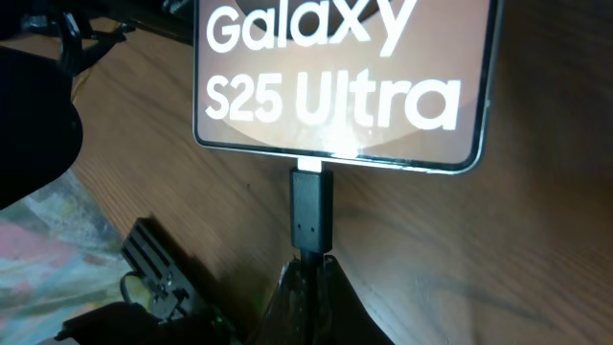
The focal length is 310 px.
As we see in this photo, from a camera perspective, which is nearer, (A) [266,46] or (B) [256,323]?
(A) [266,46]

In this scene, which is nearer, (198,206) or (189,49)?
(198,206)

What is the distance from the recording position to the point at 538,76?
28.3cm

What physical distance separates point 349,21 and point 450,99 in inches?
1.11

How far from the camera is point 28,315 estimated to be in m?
0.818

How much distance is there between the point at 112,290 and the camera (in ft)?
3.156

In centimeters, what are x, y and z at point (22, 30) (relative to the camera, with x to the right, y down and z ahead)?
(-12.0, -6.0, 13.1)

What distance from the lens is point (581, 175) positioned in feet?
0.840

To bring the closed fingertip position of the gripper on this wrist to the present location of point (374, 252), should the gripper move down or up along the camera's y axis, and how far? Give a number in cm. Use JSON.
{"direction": "down", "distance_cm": 4.8}

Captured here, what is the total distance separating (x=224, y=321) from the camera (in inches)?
13.80

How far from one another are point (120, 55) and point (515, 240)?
0.680 m

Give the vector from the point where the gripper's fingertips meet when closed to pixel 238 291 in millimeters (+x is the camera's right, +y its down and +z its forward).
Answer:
(-79, 113, 284)

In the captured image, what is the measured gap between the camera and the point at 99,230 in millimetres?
844

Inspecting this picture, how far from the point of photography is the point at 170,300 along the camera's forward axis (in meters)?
0.378

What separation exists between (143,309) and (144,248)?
156mm

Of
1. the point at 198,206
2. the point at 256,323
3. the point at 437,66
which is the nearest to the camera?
the point at 437,66

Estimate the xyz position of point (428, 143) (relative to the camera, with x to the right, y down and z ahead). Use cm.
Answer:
(2.6, -0.6, 6.5)

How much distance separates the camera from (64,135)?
0.151m

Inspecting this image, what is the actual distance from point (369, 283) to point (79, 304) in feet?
3.221

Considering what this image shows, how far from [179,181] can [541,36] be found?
460mm

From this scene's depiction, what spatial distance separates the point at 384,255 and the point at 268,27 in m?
0.278

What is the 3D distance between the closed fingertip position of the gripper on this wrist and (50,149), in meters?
0.140

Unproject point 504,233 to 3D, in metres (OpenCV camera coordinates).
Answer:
(0.177, 0.055, 0.272)

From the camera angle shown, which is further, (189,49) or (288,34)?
(189,49)

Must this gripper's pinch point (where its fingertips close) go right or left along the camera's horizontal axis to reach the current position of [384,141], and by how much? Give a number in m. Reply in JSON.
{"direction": "right", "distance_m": 0.018}

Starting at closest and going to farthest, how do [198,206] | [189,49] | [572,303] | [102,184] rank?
1. [572,303]
2. [198,206]
3. [189,49]
4. [102,184]

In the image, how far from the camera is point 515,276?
0.860ft
